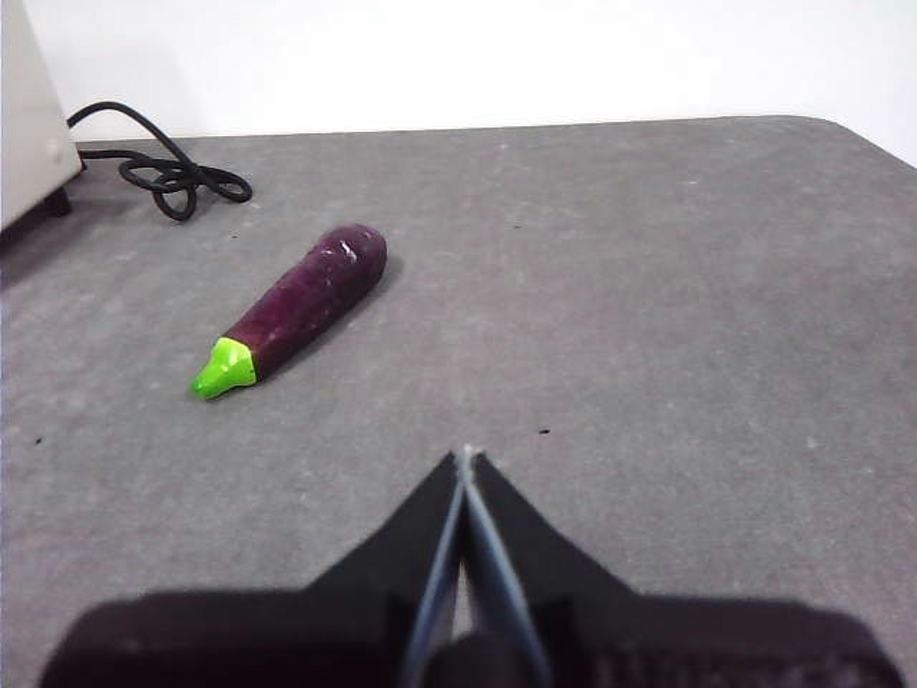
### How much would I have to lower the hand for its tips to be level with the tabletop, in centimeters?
11.4 centimeters

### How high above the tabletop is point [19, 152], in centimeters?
6.8 centimeters

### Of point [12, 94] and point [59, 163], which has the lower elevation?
Point [59, 163]

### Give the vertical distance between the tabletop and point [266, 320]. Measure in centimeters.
2.7 centimeters

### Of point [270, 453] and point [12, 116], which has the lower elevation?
Point [270, 453]

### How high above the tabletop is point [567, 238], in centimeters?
0.0 centimeters

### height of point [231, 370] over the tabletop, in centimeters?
1.6 centimeters

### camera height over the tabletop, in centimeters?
21.0 centimeters

